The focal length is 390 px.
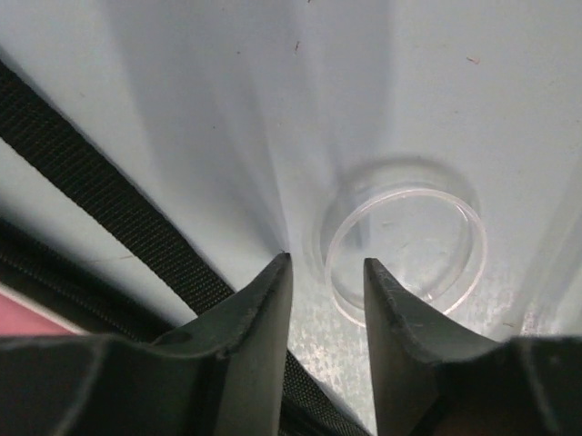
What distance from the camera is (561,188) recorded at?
14.7 centimetres

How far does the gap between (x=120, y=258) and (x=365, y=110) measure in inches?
4.02

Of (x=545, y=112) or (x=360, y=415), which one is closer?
(x=545, y=112)

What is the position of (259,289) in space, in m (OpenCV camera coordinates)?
(-0.008, 0.020, 0.108)

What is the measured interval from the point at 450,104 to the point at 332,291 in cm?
8.5

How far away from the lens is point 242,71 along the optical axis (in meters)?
0.122

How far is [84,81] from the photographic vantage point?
0.122m

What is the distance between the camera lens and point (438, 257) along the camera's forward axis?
0.159 meters

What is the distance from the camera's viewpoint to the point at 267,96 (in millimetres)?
126

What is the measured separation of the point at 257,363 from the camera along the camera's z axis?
0.272 feet

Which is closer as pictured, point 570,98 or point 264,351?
point 264,351

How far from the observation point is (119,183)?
0.135 meters

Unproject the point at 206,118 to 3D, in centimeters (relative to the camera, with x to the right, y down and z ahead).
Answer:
(-2.6, -3.2, 12.8)

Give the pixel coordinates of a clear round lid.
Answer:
(416,250)

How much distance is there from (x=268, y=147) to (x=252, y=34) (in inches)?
1.38

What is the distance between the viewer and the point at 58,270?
143mm

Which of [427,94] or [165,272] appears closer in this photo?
[427,94]

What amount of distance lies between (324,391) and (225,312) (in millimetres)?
118
